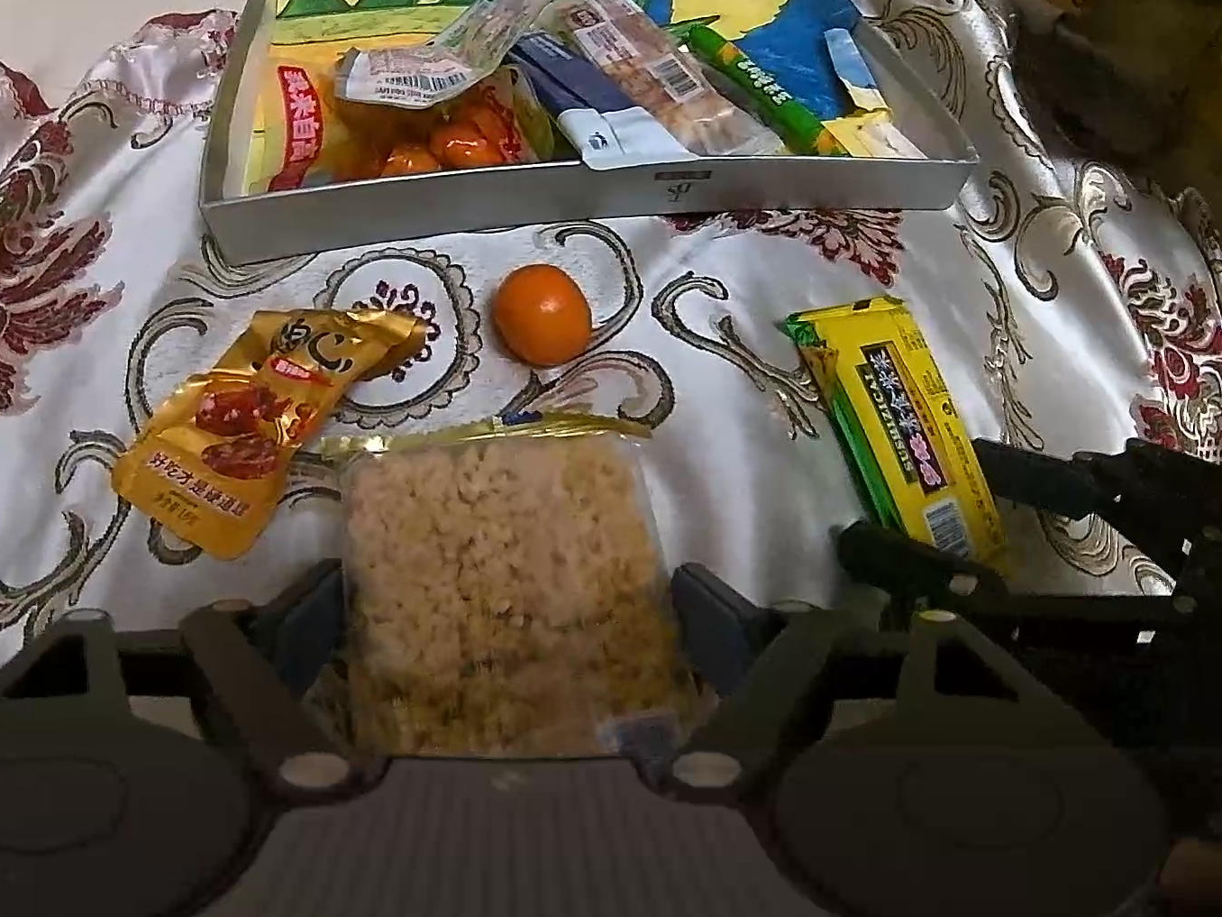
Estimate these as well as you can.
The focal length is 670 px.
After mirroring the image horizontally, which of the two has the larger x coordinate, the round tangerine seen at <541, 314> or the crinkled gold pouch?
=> the crinkled gold pouch
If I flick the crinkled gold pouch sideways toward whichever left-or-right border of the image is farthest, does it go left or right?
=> right
